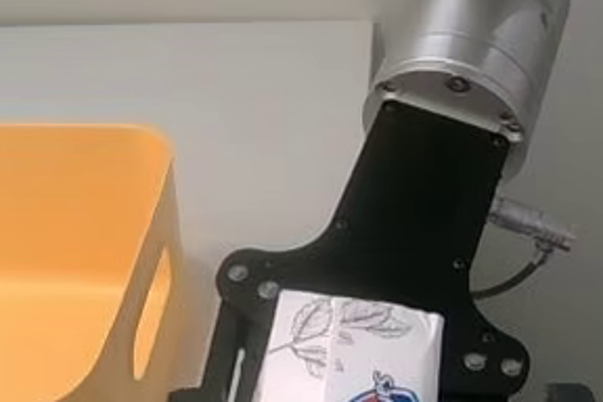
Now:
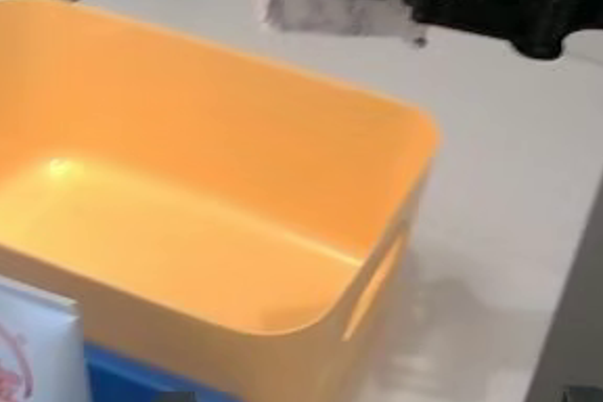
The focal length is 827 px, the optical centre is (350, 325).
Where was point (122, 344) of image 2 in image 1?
out of view
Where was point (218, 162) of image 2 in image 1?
out of view
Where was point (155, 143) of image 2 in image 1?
out of view
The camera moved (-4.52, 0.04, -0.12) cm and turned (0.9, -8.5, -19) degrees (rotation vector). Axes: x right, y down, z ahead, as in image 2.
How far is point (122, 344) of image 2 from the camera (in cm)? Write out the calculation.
In image 1: out of view, so can't triangulate
Depth ≈ 37.6 cm
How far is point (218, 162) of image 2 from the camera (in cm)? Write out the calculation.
In image 1: out of view, so can't triangulate
Depth ≈ 55.6 cm
